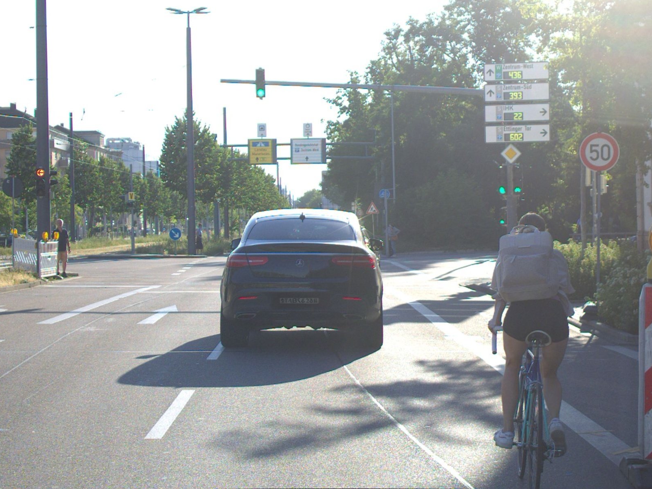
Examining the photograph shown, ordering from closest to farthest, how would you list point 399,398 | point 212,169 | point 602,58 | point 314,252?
point 399,398, point 314,252, point 602,58, point 212,169

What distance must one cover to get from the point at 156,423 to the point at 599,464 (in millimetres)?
3570

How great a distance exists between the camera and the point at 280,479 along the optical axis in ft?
27.5

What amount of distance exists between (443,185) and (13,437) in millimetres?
66561

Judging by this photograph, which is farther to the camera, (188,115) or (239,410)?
(188,115)

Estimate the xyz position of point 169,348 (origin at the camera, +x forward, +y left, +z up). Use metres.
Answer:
(17.33, 1.94, -1.28)

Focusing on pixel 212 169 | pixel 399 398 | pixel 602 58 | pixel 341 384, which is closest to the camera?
pixel 399 398

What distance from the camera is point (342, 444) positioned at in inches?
384

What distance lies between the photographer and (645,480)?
8061 millimetres

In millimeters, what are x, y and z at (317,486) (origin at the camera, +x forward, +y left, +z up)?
(8238, 52, -1419)

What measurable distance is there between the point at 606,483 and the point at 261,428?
314 centimetres

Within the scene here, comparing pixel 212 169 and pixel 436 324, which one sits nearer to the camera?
pixel 436 324

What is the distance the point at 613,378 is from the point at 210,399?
4337 mm

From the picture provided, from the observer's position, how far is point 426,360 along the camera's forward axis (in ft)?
52.3

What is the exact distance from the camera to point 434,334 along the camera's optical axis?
1983 cm

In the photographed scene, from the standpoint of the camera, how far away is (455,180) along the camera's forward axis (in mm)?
75003

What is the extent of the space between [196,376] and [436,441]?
470cm

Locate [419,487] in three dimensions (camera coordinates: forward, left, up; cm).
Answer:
(813, -54, -140)

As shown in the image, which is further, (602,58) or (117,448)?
(602,58)

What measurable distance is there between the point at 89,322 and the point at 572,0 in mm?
12166

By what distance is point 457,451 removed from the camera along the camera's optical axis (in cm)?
950

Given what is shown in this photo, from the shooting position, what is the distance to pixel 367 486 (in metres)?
8.17

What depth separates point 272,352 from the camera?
16.8 m
